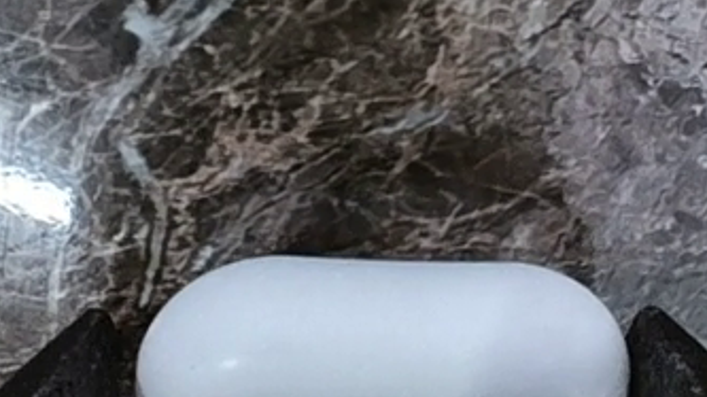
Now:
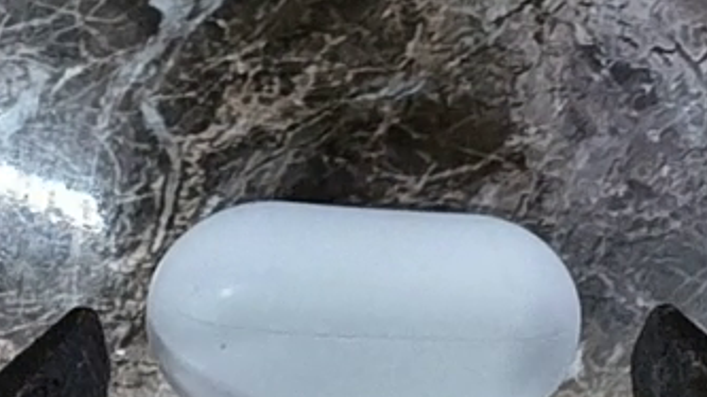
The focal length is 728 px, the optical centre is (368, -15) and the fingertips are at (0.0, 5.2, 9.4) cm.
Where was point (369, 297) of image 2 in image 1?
[395, 369]
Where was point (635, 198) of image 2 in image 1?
[683, 231]
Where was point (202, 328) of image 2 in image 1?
out of view
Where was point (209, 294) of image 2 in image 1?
[205, 369]
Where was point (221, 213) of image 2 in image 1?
[216, 269]
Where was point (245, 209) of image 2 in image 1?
[243, 266]
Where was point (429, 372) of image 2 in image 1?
out of view
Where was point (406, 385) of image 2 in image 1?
out of view
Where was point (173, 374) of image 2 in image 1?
out of view
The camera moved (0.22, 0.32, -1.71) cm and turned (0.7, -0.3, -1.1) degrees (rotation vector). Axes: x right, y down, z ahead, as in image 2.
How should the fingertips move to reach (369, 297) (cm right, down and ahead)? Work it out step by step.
In image 1: (395, 369)
Lens distortion: too large to triangulate
Depth ≈ 9.5 cm
Right of the camera ≈ 0.0 cm
Down from the camera ≈ 4.3 cm
From the fingertips = (right, down, depth) − fingertips = (0.0, 4.3, 9.5) − (0.0, 5.2, 9.4) = (0.0, -0.9, 0.1) cm
Between the fingers? maybe
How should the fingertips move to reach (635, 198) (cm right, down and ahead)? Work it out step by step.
In image 1: (683, 231)
Lens distortion: too large to triangulate
Depth ≈ 12.0 cm
Right of the camera ≈ 4.8 cm
Down from the camera ≈ 3.8 cm
From the fingertips = (right, down, depth) − fingertips = (4.8, 3.8, 12.0) − (0.0, 5.2, 9.4) = (4.8, -1.4, 2.6) cm
Between the fingers? no
